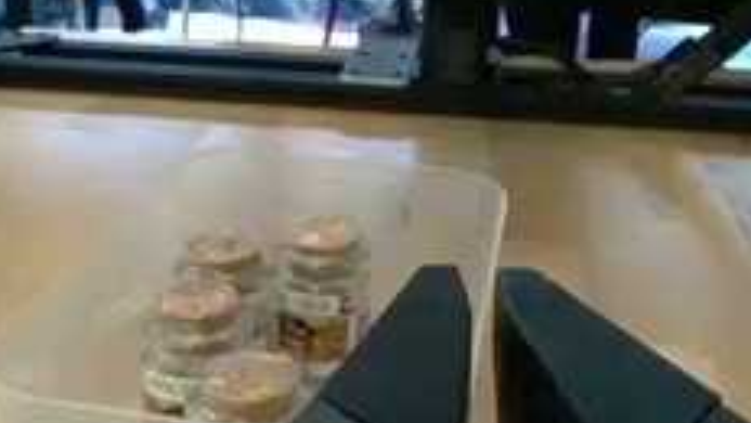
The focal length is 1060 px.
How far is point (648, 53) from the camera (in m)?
1.068
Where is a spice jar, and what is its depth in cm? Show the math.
Location: (326, 284)
Edges: (281, 296), (368, 296)
Apparent size = 368 − 281 = 87 px
Real size ≈ 3.6 cm
Distance = focal length × real size / apparent size = 1060 × 3.6 / 87 = 43.9 cm
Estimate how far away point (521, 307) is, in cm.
9.4
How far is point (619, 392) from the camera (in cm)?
7.5
